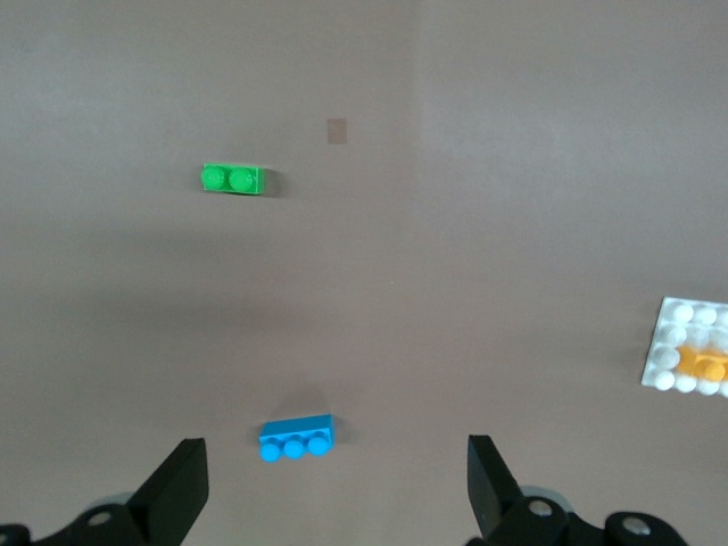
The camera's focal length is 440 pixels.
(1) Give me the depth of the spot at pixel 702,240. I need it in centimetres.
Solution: 57.2 centimetres
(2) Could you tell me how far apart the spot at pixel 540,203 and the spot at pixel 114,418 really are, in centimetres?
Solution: 65.2 centimetres
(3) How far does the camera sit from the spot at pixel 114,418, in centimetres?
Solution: 61.8 centimetres
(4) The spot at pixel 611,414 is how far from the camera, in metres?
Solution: 0.625 metres
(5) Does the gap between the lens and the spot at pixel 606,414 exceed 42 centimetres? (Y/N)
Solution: Y
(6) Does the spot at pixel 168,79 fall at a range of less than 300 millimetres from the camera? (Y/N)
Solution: N
